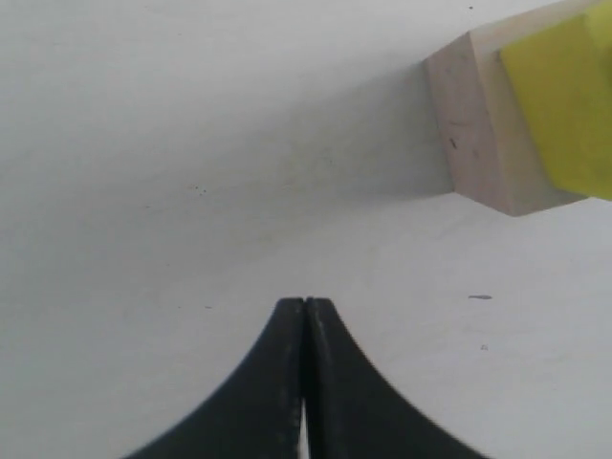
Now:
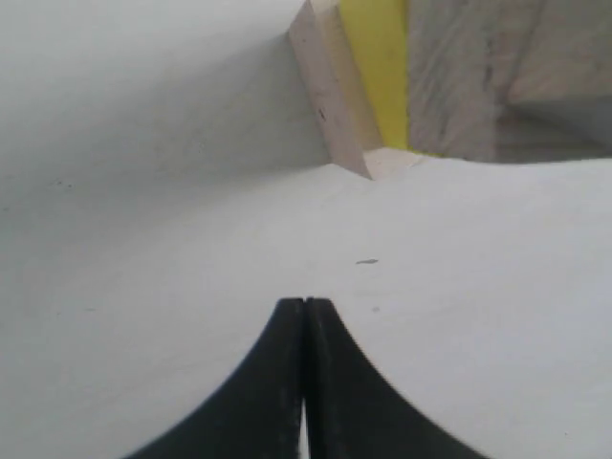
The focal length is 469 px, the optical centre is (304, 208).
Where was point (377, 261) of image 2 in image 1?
[491, 298]
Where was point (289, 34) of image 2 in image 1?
[427, 64]
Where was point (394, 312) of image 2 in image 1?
[504, 353]
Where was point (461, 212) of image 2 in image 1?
[589, 257]
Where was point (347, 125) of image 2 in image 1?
[491, 158]
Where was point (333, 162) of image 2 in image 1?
[457, 191]
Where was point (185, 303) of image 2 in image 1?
hidden
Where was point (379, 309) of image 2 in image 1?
[488, 348]
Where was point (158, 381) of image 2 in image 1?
hidden
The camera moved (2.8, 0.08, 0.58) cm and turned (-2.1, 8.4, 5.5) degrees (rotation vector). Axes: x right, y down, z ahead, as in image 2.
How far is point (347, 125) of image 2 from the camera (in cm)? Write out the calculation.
In image 1: (491, 158)
Lens distortion: small
With the camera's turn undone = (491, 158) rotated by (2.1, -8.4, -5.5) degrees = (410, 129)
Parallax in x = 410 - 347 = 63 px
Pixels from centre = 410 - 304 = 106 px
Depth = (focal length * move right - pixels from centre * move ahead) / parallax = (469 * 2.8 - 106 * 0.58) / 63 = (1313.2 - 61.48) / 63 = 1251.72 / 63 = 19.9 cm
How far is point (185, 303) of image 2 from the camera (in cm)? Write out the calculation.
In image 1: hidden, so can't triangulate
Estimated depth ≈ 27.9 cm
